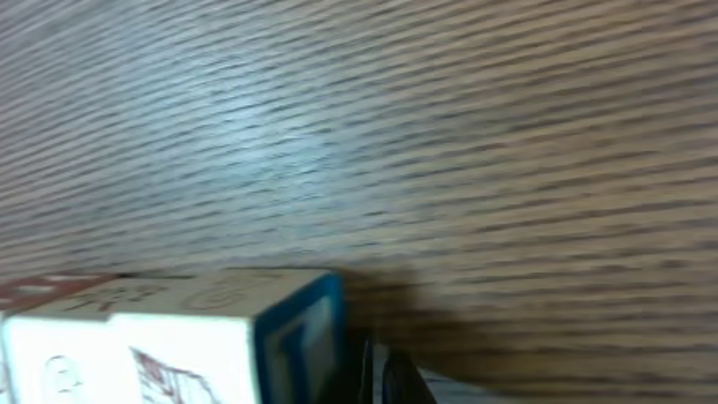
Q: Less than 6 centimetres from the camera: is that where point column 467, row 128 is?
A: No
Q: Out of point column 339, row 234 and point column 13, row 161, which is closer in?
A: Point column 339, row 234
Q: Could you estimate how far point column 710, row 38 is from the camera?
A: Roughly 7.7 centimetres
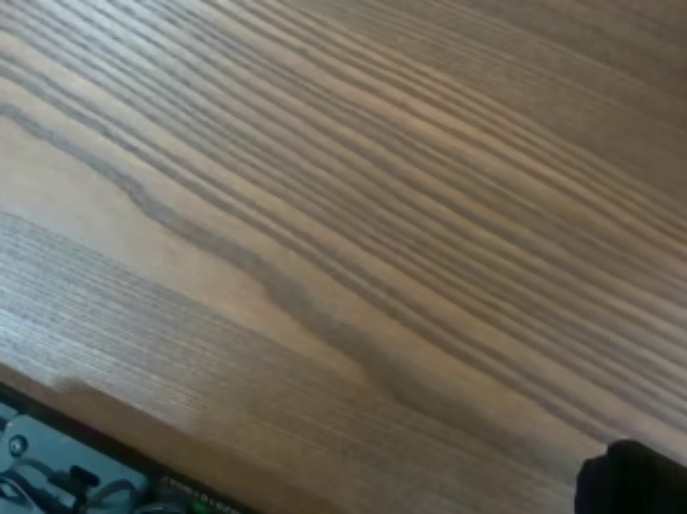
Q: Less than 70 centimetres from the camera: is that where point column 34, row 29 is?
A: Yes
Q: Could you estimate how far point column 491, row 274 is from the camera?
A: Roughly 35.4 centimetres
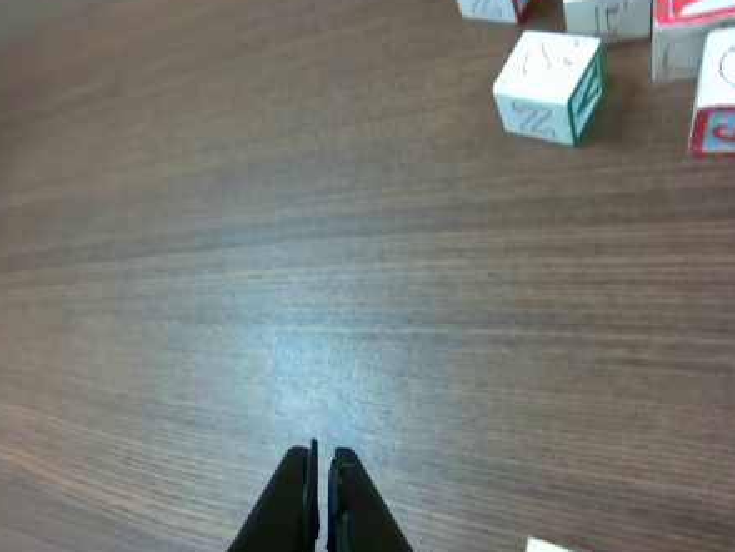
Q: Less than 30 centimetres from the camera: is that where point column 107, row 85 is?
A: No
Q: Could you estimate how far point column 714, row 414 is from the camera?
A: Roughly 17.7 centimetres
